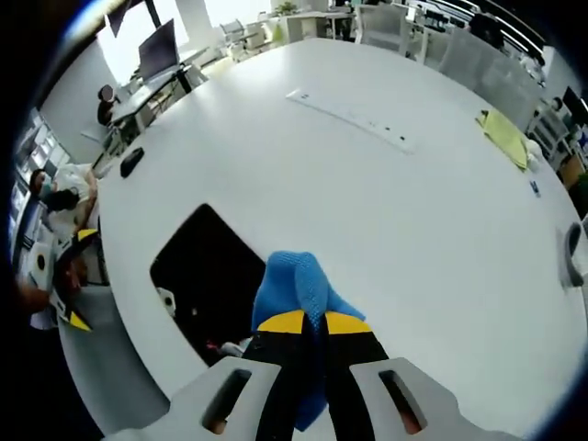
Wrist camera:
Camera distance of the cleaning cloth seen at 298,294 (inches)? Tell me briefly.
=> The distance from the camera to the cleaning cloth seen at 298,294 is 4.5 inches.
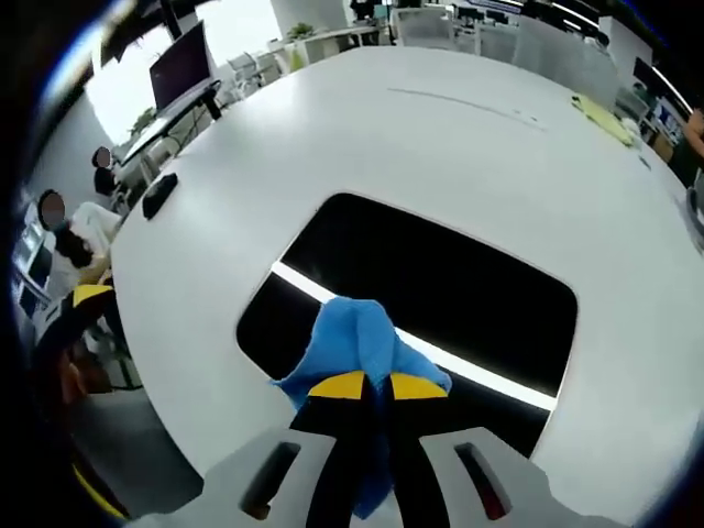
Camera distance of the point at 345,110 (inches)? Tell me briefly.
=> The distance from the camera to the point at 345,110 is 11.7 inches.
